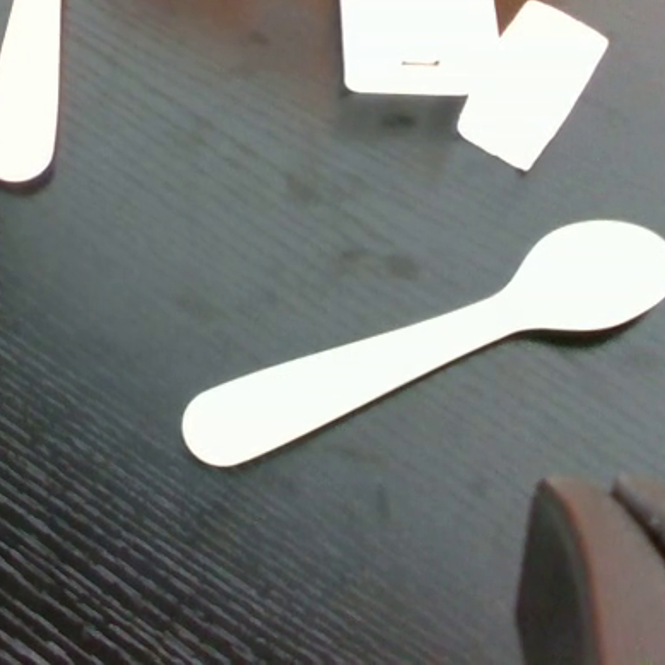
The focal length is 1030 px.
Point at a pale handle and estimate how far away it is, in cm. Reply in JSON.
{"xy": [257, 412], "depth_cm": 29.3}
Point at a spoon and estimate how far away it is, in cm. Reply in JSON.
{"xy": [592, 276], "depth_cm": 31.8}
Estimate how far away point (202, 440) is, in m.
0.288
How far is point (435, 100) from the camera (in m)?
0.356
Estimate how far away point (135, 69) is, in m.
0.355
